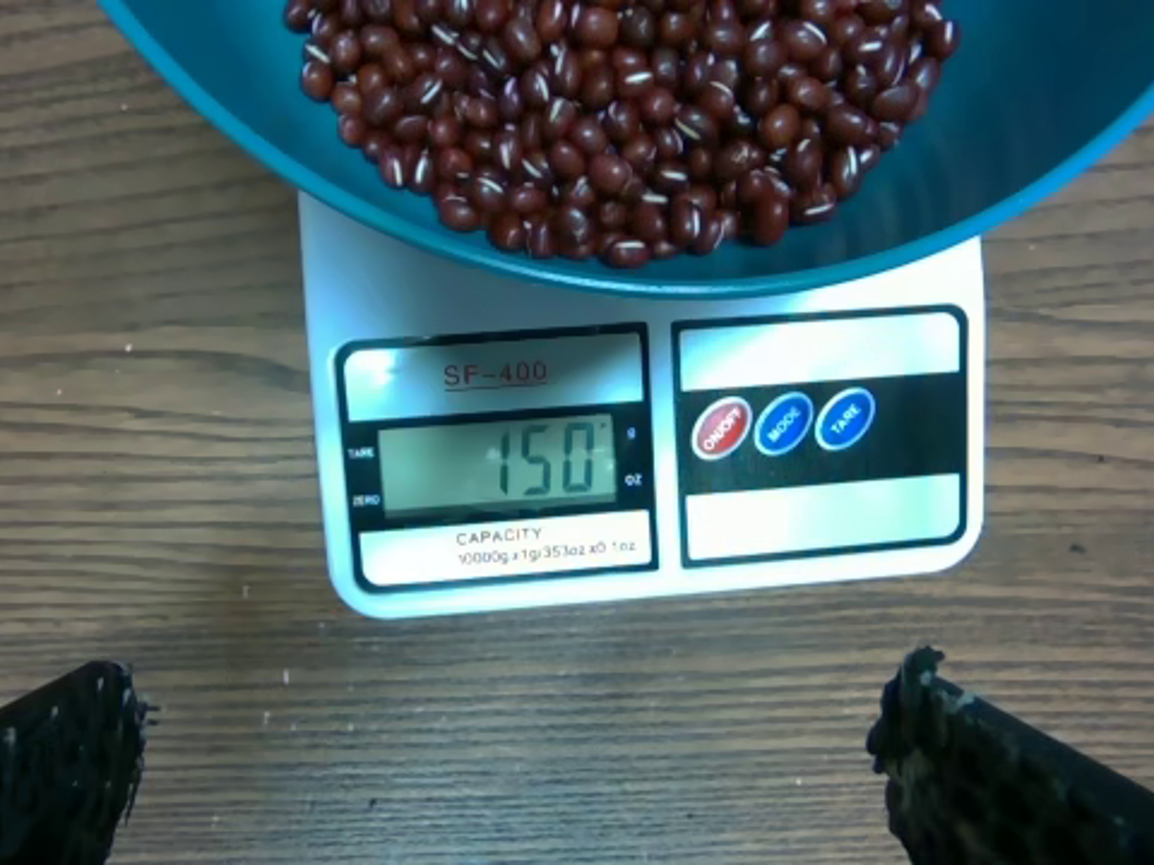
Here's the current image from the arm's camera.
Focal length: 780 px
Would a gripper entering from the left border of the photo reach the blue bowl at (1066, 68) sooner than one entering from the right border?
No
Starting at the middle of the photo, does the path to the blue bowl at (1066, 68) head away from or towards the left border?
Away from
